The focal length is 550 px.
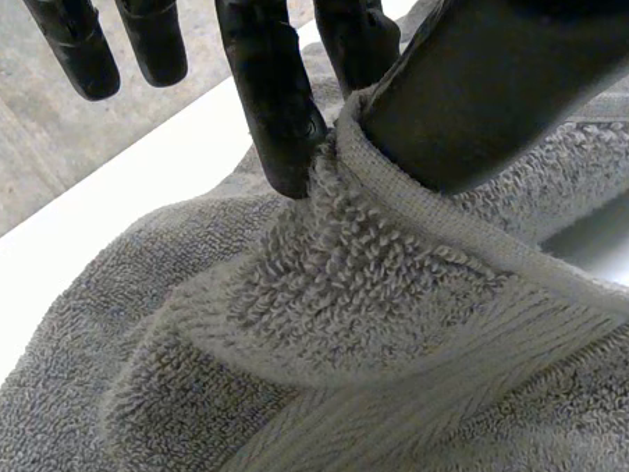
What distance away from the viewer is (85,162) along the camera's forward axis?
70.9 centimetres

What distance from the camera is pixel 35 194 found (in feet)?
2.206

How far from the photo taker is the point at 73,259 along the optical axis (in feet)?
1.638

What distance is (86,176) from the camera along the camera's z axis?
71.1cm

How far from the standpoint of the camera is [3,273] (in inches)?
21.64

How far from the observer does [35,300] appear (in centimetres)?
46.4

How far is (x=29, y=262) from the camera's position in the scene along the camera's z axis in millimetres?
544

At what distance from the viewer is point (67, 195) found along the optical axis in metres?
0.676

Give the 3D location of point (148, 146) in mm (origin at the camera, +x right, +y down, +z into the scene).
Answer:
(-213, -114, 704)

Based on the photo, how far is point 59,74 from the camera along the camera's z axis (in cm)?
68.0

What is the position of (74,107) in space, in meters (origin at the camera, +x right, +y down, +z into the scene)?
(-0.303, -0.162, 0.696)

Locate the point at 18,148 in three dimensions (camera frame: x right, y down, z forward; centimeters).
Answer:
(-35.2, -10.5, 65.6)
